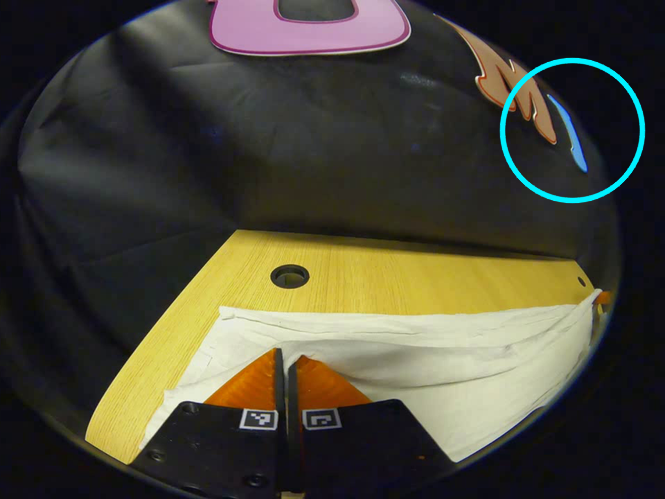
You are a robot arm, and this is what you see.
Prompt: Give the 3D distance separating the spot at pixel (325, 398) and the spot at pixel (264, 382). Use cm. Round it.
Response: They're about 3 centimetres apart.

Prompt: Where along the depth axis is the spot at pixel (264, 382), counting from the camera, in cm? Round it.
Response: Approximately 9 centimetres.

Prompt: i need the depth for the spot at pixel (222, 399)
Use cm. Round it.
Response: Its depth is about 7 centimetres.

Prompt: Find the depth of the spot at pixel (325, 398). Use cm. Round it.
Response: 8 centimetres or so.

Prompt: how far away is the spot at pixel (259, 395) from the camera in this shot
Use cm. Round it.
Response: Approximately 8 centimetres.

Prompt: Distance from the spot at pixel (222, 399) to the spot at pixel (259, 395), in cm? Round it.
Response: Looks like 2 centimetres.

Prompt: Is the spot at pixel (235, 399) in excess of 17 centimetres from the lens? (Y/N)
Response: N

